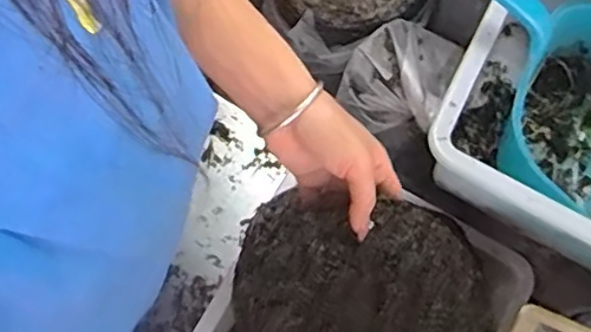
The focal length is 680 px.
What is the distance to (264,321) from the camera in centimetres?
54.3

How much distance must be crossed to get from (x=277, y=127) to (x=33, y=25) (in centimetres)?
24.4

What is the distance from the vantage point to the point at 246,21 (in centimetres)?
46.9

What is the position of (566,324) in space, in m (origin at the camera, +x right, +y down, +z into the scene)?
(0.234, 0.136, 0.604)

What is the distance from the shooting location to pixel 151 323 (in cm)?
80.3

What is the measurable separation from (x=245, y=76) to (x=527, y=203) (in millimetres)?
254

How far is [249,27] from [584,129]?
1.302ft

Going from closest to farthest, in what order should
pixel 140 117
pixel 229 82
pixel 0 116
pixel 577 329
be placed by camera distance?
1. pixel 0 116
2. pixel 140 117
3. pixel 229 82
4. pixel 577 329

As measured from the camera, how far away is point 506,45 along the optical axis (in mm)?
731

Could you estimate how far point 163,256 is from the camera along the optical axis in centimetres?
37.8

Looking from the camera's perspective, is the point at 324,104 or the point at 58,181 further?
the point at 324,104

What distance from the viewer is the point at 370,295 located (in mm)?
532

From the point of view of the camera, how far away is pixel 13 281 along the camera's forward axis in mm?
289

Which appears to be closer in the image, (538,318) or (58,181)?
(58,181)

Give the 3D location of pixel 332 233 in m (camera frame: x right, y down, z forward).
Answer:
(0.029, 0.052, 0.532)

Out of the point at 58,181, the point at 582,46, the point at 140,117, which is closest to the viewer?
the point at 58,181

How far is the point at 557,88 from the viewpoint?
0.702 meters

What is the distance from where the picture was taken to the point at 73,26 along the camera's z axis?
27.6 cm

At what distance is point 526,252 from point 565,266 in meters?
0.040

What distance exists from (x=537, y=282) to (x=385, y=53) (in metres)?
0.288

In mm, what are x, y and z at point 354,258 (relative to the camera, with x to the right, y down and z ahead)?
(45, 70, 531)

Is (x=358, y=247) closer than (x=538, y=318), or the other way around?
(x=358, y=247)

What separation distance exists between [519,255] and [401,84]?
8.67 inches
